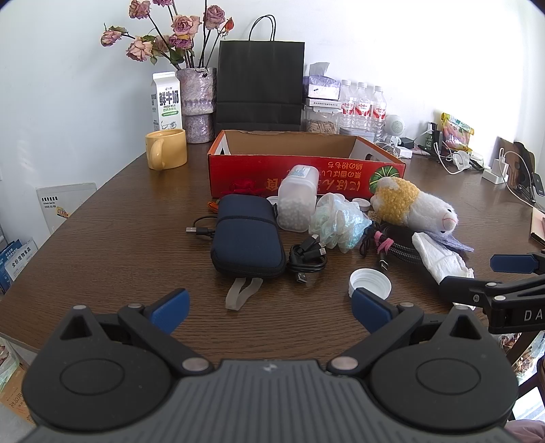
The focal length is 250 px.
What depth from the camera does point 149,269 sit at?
246 mm

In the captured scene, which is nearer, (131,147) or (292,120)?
(292,120)

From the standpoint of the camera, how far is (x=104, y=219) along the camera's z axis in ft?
1.074

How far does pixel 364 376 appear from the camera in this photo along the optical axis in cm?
5.7

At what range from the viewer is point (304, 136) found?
0.560 m

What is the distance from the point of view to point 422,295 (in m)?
0.221

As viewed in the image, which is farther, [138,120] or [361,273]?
[138,120]

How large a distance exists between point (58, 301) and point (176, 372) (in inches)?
9.44

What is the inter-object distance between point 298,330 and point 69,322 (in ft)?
0.542

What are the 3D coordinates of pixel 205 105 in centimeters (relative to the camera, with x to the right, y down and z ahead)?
(-19.0, -35.7, 67.0)

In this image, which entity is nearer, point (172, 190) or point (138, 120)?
point (172, 190)

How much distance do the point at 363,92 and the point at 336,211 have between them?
0.714 meters

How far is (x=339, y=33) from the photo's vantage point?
25.59 inches

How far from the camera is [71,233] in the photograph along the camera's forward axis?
29.3cm

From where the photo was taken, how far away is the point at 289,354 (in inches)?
6.79

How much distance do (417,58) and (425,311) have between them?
3.129 feet

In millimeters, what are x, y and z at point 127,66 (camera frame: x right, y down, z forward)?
(-502, -563, 654)
